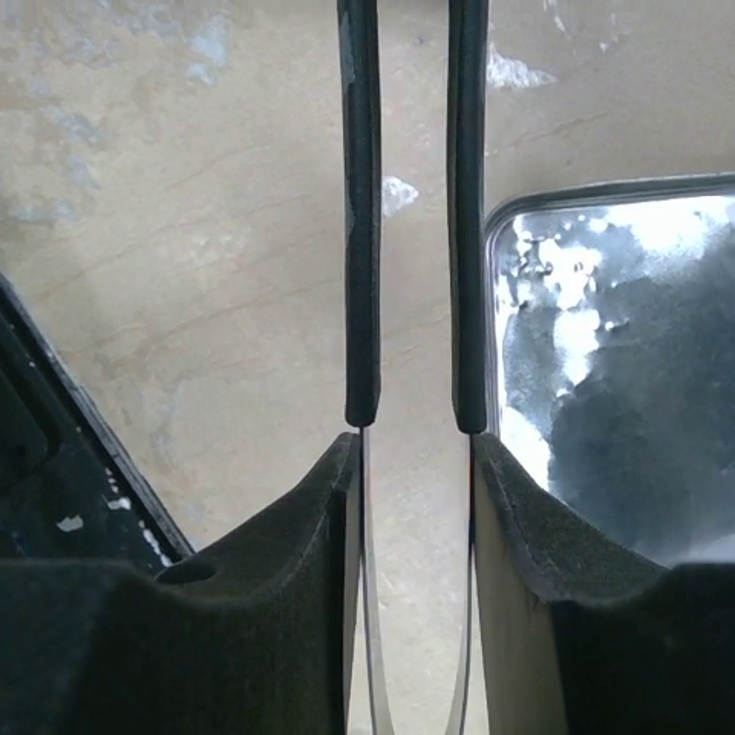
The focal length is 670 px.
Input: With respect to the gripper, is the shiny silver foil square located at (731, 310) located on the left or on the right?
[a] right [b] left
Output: a
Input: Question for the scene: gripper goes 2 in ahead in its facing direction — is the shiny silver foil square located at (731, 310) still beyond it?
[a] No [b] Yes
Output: b
